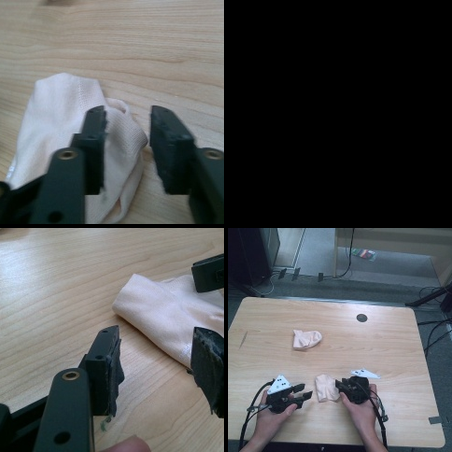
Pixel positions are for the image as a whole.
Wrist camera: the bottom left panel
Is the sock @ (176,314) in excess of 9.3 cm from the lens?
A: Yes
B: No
A

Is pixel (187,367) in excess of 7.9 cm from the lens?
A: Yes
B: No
A

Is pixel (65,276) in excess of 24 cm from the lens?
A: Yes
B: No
B

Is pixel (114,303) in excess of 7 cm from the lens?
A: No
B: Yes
B

